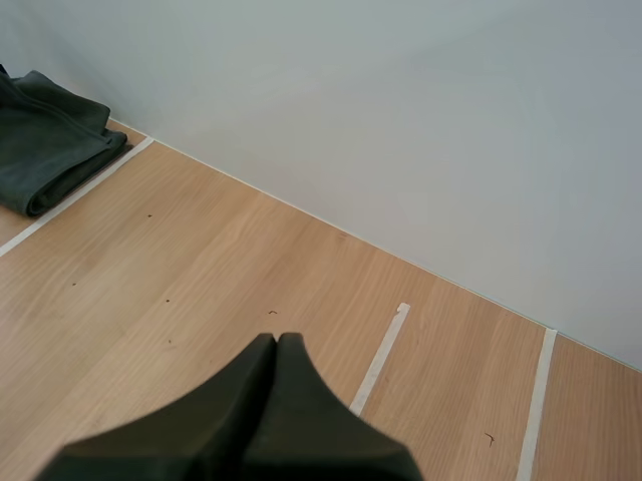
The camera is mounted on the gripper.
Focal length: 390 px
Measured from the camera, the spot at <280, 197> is 54 cm away.
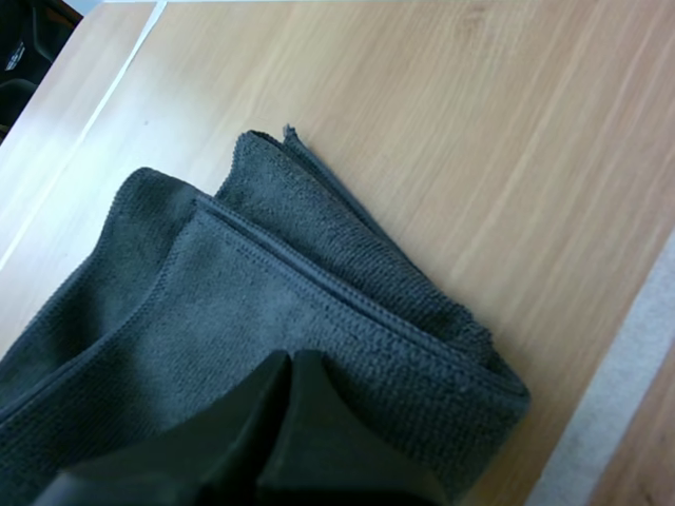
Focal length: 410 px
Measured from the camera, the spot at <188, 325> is 17 cm away.
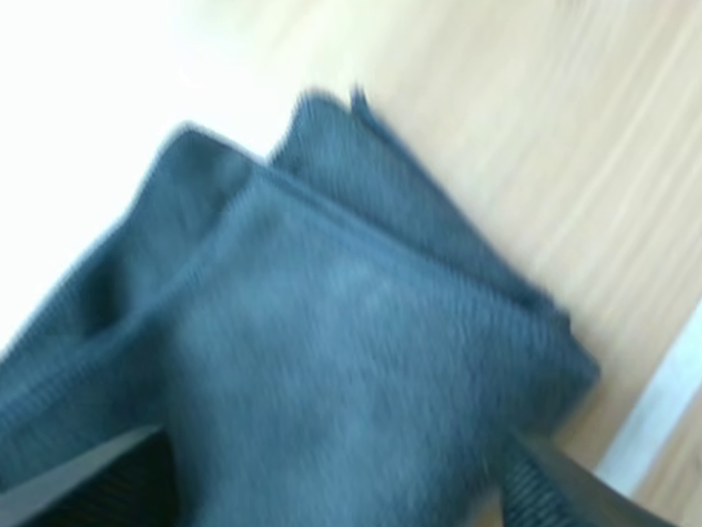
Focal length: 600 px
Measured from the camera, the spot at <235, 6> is 38 cm away.
